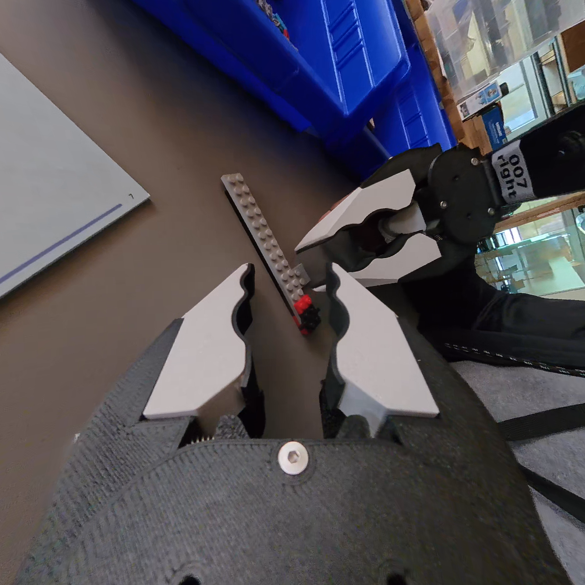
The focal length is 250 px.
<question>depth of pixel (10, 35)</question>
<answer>4.0 in</answer>
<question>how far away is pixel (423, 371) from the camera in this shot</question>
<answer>2.9 in</answer>
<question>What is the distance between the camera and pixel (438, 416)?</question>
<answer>2.4 in</answer>
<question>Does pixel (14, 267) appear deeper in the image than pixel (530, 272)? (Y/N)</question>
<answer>N</answer>
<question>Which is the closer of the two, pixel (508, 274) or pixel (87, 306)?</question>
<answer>pixel (87, 306)</answer>
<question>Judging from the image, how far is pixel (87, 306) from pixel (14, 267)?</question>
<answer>0.9 in</answer>
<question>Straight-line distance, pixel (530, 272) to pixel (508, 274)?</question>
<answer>11.9 in</answer>
